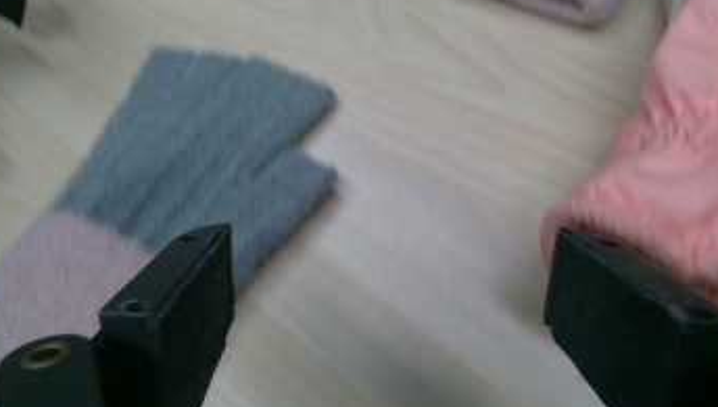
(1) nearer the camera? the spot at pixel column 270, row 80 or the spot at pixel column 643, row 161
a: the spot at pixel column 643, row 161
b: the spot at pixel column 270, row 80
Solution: a
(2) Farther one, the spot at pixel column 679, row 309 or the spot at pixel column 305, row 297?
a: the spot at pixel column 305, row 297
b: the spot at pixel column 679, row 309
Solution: a
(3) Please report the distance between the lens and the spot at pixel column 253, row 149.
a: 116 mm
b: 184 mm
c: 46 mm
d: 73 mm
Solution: b
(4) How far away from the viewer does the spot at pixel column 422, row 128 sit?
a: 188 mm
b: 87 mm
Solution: a
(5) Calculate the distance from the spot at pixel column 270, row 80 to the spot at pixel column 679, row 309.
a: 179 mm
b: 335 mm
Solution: a
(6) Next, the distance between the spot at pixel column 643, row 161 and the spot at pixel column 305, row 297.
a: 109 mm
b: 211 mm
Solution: a
